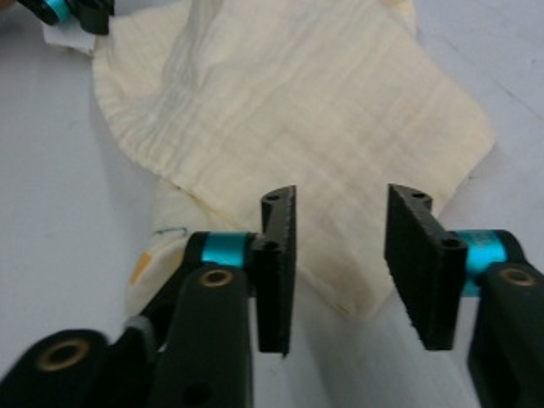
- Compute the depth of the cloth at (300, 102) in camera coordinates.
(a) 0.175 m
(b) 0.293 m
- (a) 0.175 m
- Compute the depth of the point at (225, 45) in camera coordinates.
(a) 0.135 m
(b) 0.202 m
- (b) 0.202 m
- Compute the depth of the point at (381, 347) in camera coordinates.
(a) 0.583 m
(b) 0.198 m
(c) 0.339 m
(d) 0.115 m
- (d) 0.115 m
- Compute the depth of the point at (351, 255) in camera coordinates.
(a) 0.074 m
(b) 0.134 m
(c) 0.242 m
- (b) 0.134 m
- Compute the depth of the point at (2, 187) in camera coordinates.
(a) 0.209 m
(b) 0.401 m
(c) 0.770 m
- (a) 0.209 m
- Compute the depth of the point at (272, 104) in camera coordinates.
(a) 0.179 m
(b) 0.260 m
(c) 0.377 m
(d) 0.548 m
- (a) 0.179 m
